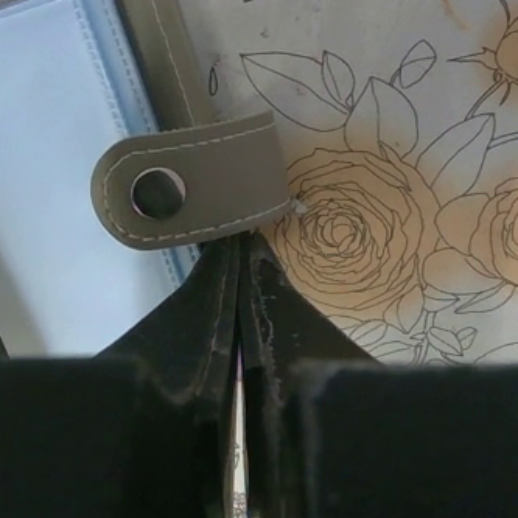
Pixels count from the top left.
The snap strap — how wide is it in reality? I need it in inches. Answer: 0.9 inches
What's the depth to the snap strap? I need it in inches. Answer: 5.2 inches
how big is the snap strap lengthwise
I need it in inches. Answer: 1.5 inches
